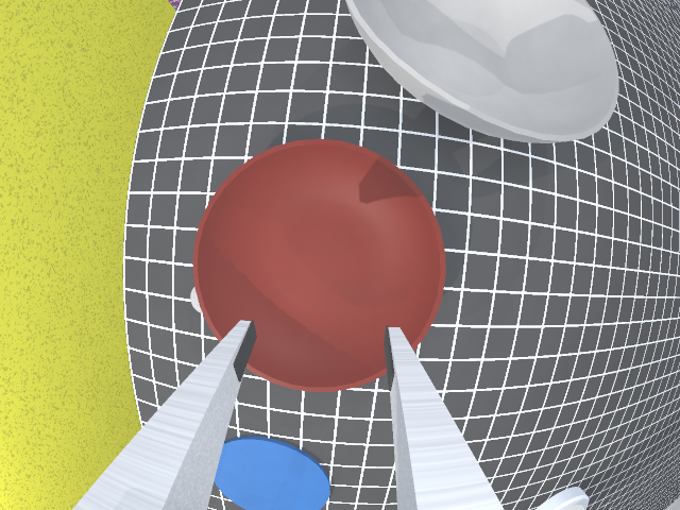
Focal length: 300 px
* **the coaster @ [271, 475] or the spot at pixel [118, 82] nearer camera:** The coaster @ [271, 475]
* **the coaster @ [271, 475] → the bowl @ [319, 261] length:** 17.5 centimetres
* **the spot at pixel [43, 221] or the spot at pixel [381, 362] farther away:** The spot at pixel [43, 221]
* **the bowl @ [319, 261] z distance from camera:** 17.4 centimetres
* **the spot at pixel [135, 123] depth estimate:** 54.2 centimetres
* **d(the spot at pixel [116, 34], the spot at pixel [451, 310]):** 77.5 centimetres
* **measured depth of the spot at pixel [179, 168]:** 17.7 centimetres
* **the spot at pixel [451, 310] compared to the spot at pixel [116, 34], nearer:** The spot at pixel [451, 310]
